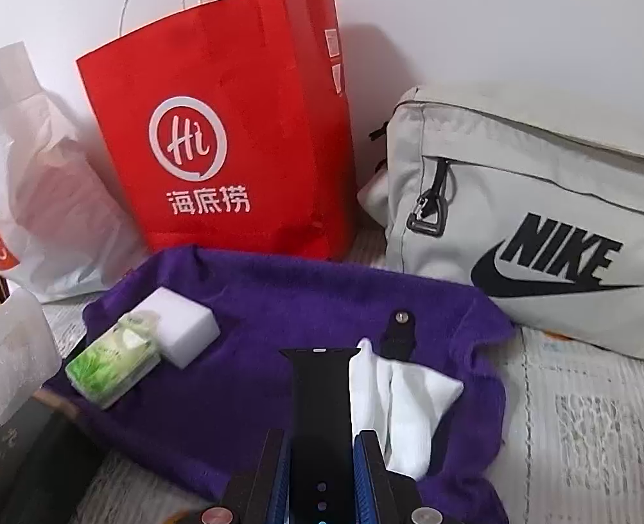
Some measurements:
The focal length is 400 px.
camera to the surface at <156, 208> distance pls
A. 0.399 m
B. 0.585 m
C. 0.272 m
A
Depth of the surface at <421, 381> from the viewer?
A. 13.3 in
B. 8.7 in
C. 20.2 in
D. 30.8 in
B
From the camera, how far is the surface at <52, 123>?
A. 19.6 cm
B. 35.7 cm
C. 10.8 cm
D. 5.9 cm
B
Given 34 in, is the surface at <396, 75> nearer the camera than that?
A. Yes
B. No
A
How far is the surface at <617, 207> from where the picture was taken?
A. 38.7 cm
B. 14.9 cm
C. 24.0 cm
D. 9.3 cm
C
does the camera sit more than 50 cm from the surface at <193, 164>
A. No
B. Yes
A
